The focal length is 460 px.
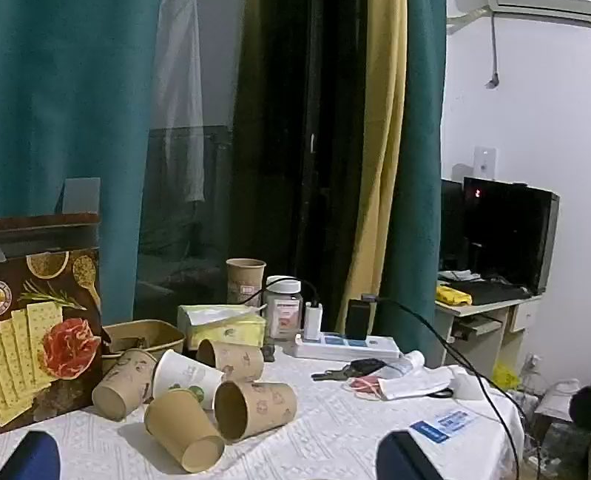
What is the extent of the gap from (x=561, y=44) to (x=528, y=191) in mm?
877

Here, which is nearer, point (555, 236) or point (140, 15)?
point (140, 15)

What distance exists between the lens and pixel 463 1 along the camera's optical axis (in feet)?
7.008

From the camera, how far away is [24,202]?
0.557 m

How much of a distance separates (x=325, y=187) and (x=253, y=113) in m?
0.340

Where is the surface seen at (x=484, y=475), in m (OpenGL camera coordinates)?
(0.243, -0.270, -0.468)

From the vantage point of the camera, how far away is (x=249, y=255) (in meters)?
1.453

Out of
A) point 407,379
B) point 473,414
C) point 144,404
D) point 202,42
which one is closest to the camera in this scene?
point 144,404

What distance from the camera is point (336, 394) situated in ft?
2.130

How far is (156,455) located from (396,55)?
1.127 m

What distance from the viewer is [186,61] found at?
60.08 inches

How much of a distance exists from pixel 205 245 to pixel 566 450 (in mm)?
1872

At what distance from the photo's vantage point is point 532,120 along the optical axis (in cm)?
200.8

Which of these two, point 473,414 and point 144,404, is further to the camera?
point 473,414

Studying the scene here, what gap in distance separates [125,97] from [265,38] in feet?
3.113

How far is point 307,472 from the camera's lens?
1.492 feet

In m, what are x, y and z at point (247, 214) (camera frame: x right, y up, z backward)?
(-0.152, 0.083, -1.458)

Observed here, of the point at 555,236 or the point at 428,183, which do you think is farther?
the point at 555,236

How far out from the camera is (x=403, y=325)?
1.286 metres

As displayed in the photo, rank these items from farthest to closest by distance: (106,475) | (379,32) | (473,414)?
1. (379,32)
2. (473,414)
3. (106,475)

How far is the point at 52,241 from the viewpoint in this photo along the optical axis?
0.473 meters

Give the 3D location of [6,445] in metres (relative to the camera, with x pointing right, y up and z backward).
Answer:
(-0.326, -0.228, -0.402)

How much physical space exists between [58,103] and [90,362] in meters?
0.358
